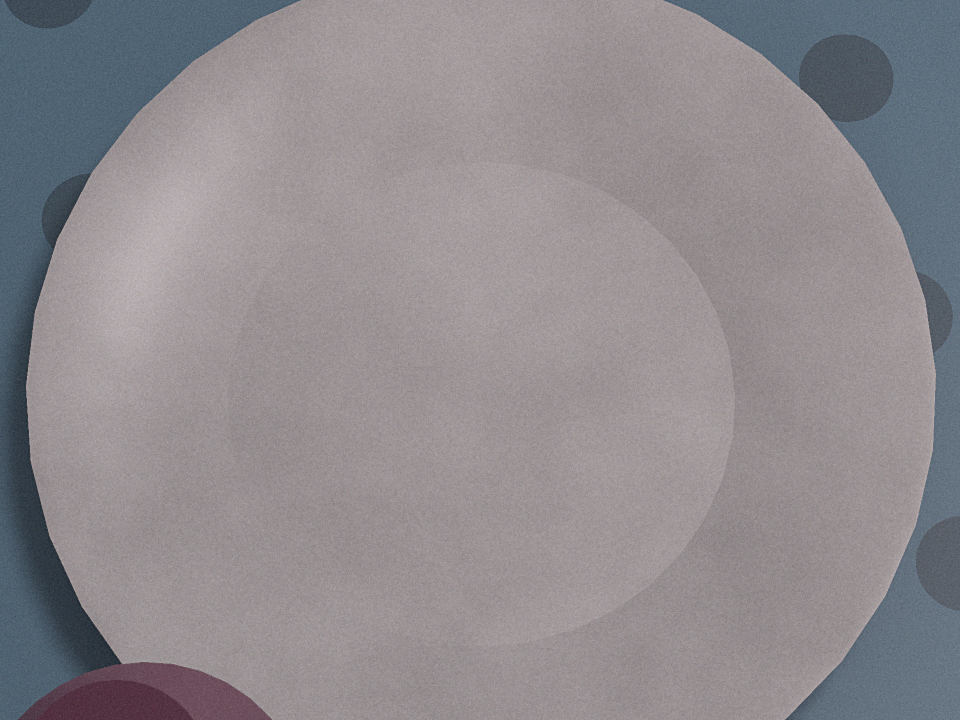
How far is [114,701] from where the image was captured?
0.575 m

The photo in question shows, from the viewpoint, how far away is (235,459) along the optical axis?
73.7 centimetres

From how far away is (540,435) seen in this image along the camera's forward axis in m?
0.738

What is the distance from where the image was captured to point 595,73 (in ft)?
2.473

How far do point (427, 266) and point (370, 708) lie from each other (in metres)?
0.095

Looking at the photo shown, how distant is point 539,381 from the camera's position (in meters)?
0.741

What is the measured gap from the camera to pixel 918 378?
2.388 feet

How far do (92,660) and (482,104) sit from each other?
140 mm

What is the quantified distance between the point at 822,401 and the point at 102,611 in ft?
0.492

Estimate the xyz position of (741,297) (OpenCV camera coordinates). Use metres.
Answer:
(0.053, -0.013, 0.744)

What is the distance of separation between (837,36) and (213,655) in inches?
7.39

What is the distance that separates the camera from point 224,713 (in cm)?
60.8

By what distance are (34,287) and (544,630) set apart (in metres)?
0.129

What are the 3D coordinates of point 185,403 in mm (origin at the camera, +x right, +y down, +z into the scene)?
(-60, 9, 737)

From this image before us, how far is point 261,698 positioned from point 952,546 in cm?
14.3

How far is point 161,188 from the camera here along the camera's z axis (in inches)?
29.32

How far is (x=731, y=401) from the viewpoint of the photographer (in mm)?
740

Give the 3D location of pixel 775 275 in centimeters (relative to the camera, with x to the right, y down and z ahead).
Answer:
(6.0, -1.7, 74.2)
